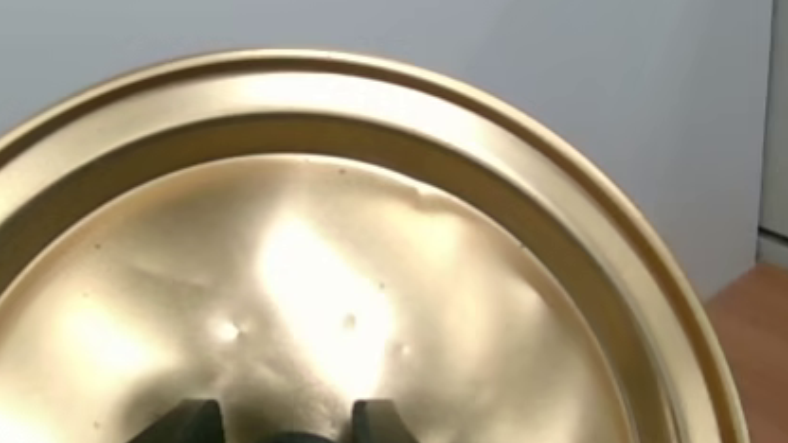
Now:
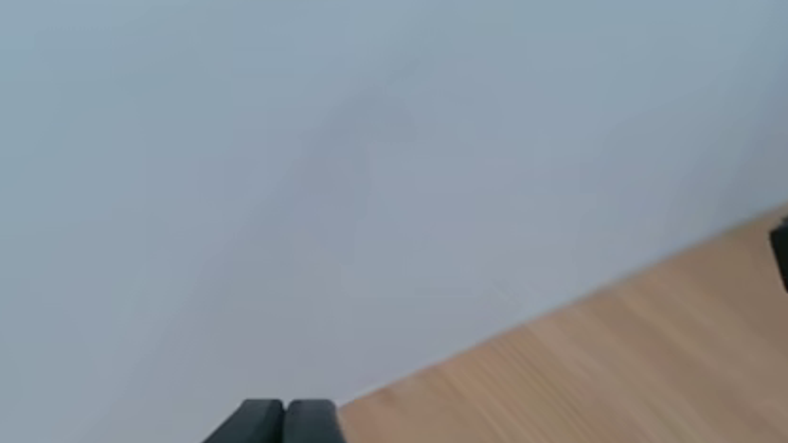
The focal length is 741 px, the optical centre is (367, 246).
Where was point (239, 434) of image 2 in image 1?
on the gripper
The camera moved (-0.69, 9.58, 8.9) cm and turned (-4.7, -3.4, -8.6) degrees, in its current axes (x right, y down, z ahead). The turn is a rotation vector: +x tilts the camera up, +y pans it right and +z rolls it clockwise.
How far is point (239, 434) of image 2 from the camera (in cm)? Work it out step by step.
Match in image 1: it moves with the camera, so can't triangulate
Estimated depth ≈ 10.5 cm
